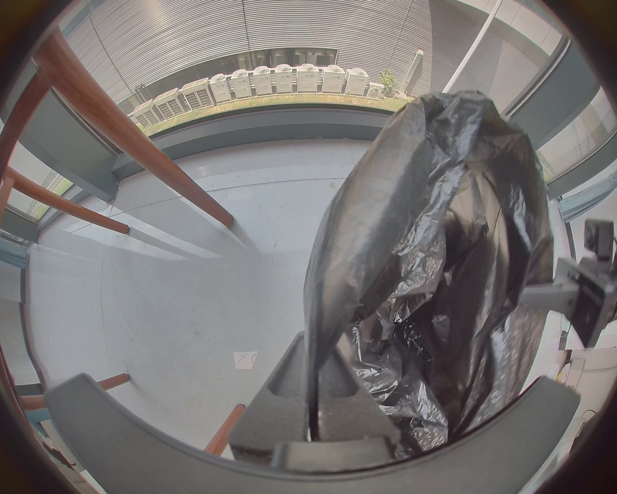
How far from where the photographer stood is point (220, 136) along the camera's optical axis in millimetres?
365

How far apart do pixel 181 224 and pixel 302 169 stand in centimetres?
32.9

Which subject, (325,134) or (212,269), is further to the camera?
(325,134)

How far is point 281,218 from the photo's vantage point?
35.8cm

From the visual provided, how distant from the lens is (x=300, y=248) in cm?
34.6

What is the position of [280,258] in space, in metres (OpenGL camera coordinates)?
(-0.057, -0.024, -0.339)

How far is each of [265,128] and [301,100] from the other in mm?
144

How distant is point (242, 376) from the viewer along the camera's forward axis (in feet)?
0.915

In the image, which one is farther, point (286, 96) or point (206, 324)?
point (286, 96)

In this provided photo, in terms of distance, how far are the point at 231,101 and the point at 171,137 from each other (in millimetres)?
208

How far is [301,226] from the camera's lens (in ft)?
1.169

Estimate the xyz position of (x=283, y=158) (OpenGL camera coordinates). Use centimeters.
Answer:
(-6.3, 22.7, -39.5)

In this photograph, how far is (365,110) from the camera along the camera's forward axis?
402mm

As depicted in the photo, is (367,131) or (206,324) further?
(367,131)

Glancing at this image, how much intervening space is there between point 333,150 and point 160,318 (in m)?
0.605

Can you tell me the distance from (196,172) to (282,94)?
318mm

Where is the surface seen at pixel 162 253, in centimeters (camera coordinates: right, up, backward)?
(-35.3, -1.7, -32.3)

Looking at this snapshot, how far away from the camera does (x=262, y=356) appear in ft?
0.959

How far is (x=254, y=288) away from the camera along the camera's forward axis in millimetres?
322

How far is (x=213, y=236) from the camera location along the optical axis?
341 millimetres

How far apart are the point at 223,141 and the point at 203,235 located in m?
0.266
